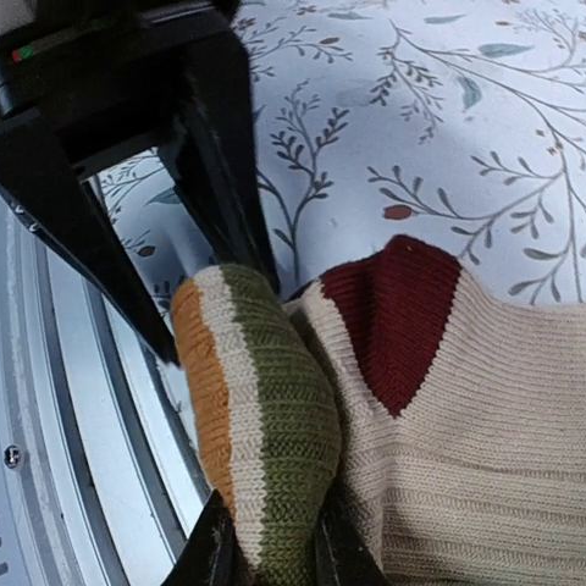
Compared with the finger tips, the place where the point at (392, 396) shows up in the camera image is higher.
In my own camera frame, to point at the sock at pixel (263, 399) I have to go up.
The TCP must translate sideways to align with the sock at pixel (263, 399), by 0.003 m left.
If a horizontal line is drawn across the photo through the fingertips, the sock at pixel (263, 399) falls above it.
